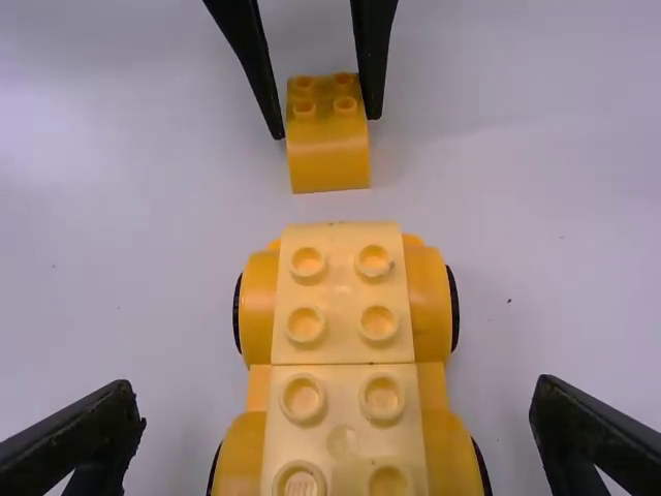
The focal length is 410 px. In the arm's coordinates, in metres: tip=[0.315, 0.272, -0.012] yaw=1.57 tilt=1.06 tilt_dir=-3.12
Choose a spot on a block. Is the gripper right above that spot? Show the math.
Block: pixel (326, 121)
Where the gripper would land: (334, 401)
Error right in the image: about -0.003 m
Error up in the image: about 0.105 m
Image right, in the arm's axes = (cos(yaw), sin(yaw)) = (cos(1.57), sin(1.57)) = (0.001, 1.000)
Image up, in the arm's axes = (-sin(yaw), cos(yaw)) = (-1.000, 0.001)
Move = error right * image right + error up * image up = -0.003 * (0.001, 1.000) + 0.105 * (-1.000, 0.001) = (-0.105, -0.003) m
Target = tip + move = (0.315, 0.272) + (-0.105, -0.003) = (0.210, 0.269) m
Length of the move = sqrt((-0.105)^2 + (-0.003)^2) = 0.105 m
Lined up (within 0.02 m)? 0.105 >= 0.02, so no
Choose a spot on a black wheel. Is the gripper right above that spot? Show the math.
Black wheel: pixel (450, 276)
Where the gripper would land: (334, 401)
Error right in the image: about 0.032 m
Error up in the image: about 0.033 m
Image right, in the arm's axes = (cos(yaw), sin(yaw)) = (cos(1.57), sin(1.57)) = (0.001, 1.000)
Image up, in the arm's axes = (-sin(yaw), cos(yaw)) = (-1.000, 0.001)
Move = error right * image right + error up * image up = 0.032 * (0.001, 1.000) + 0.033 * (-1.000, 0.001) = (-0.033, 0.032) m
Target = tip + move = (0.315, 0.272) + (-0.033, 0.032) = (0.282, 0.304) m
Length of the move = sqrt((-0.033)^2 + 0.032^2) = 0.046 m
Lined up (within 0.02 m)? 0.046 >= 0.02, so no
